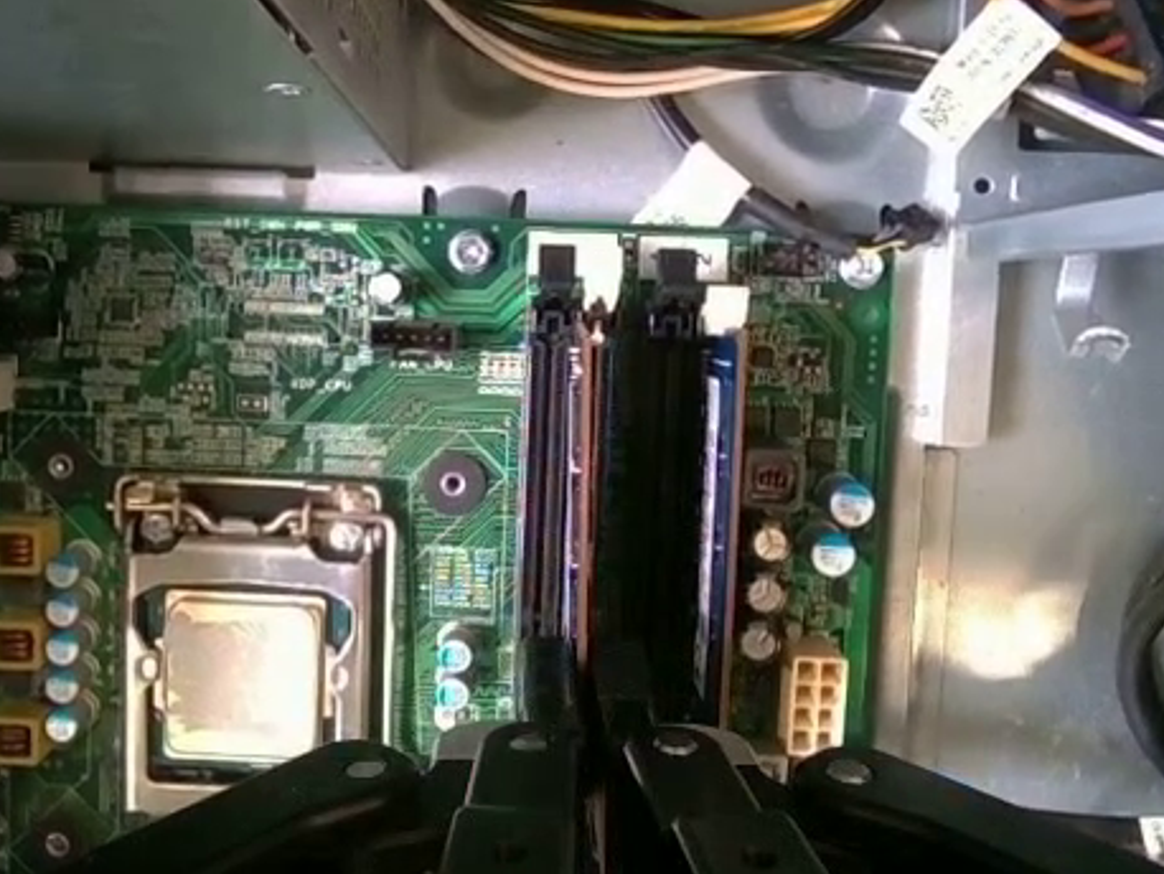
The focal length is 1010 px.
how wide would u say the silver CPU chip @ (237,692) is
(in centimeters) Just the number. 3.0
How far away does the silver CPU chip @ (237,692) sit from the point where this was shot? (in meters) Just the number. 0.188
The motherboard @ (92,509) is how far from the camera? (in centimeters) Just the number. 19.0
